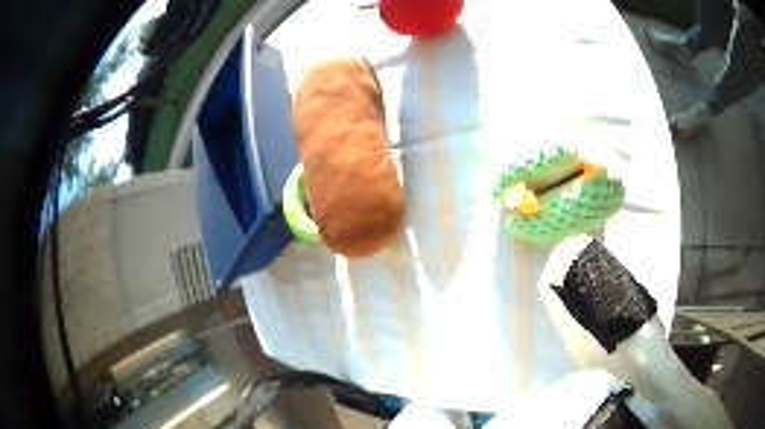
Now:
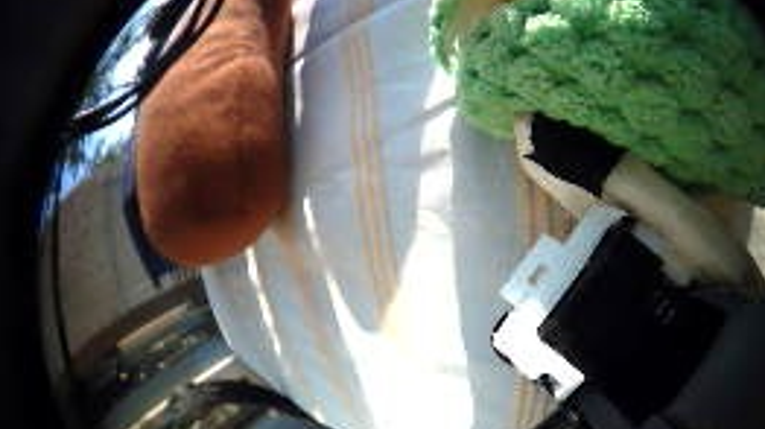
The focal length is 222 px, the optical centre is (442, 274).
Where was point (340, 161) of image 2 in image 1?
[435, 214]
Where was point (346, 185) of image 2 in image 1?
[438, 225]
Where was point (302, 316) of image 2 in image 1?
[393, 295]
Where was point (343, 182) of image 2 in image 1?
[437, 223]
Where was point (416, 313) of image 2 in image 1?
[471, 278]
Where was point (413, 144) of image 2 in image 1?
[471, 212]
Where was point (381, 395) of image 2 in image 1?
[444, 335]
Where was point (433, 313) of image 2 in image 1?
[479, 276]
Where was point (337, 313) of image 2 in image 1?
[424, 287]
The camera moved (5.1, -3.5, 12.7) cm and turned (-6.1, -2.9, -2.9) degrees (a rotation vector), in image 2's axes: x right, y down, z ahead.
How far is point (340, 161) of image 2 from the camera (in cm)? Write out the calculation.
Match in image 1: (435, 214)
Lens distortion: too large to triangulate
Depth by eye ≈ 8.4 cm
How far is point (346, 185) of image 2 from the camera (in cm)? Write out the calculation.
Match in image 1: (438, 225)
Lens distortion: too large to triangulate
Depth by eye ≈ 8.6 cm
